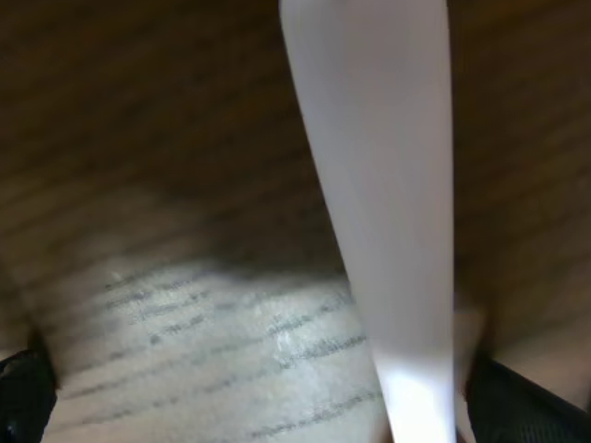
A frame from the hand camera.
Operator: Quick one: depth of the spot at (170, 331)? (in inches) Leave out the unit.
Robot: 3.4
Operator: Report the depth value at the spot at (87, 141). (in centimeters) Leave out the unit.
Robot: 7.0
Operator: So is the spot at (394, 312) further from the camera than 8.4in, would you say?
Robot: No
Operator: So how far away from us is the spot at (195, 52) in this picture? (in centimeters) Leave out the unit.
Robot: 6.6
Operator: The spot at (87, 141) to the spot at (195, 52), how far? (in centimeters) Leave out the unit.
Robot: 2.3
